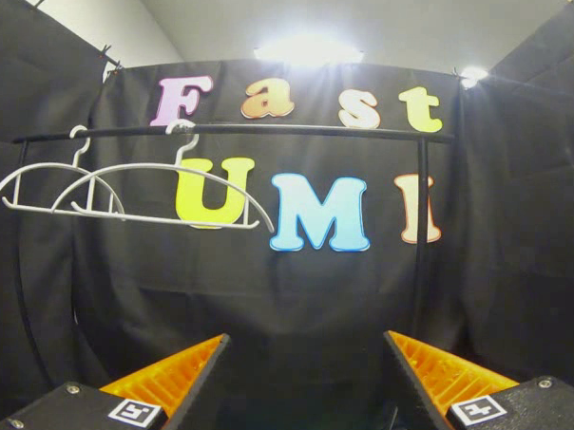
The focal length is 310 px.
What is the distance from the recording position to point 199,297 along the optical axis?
975 millimetres

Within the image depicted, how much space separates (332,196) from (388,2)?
2150 mm

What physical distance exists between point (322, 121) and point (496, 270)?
35.71 inches

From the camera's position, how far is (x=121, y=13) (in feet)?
5.894

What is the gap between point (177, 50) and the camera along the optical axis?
9.309 feet

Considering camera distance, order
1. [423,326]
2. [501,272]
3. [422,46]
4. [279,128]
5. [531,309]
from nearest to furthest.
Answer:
[279,128] < [531,309] < [501,272] < [423,326] < [422,46]

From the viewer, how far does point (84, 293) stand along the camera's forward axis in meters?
0.986

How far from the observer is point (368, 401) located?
986 mm

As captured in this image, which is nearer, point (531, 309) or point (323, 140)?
point (531, 309)

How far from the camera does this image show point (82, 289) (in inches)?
38.90

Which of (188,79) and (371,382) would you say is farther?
(188,79)

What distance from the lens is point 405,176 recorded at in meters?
1.058

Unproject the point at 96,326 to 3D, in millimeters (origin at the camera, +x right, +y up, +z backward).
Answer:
(-768, -510, -971)

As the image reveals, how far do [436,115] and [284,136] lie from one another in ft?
2.182

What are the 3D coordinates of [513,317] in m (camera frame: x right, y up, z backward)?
(0.666, -0.363, -0.677)

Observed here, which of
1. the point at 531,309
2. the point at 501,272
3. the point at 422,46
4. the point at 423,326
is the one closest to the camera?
the point at 531,309

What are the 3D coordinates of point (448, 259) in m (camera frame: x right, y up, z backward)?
(0.591, -0.195, -1.004)

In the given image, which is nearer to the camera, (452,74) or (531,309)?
(531,309)

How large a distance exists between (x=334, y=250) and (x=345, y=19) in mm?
2434

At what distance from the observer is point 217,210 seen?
105.8 cm

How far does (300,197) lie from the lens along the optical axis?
3.468 ft

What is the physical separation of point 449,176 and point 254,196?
0.756 meters

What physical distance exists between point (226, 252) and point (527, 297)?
3.185 ft
